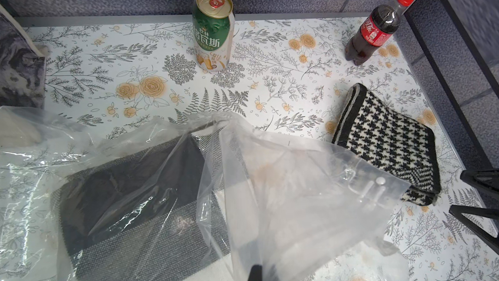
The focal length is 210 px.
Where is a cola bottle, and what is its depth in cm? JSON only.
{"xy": [380, 24], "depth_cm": 42.3}
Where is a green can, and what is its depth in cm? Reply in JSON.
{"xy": [212, 10], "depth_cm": 30.5}
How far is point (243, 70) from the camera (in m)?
0.428
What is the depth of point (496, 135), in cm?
50.8
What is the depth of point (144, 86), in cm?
36.3
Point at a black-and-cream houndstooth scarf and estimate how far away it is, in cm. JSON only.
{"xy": [395, 142], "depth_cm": 43.2}
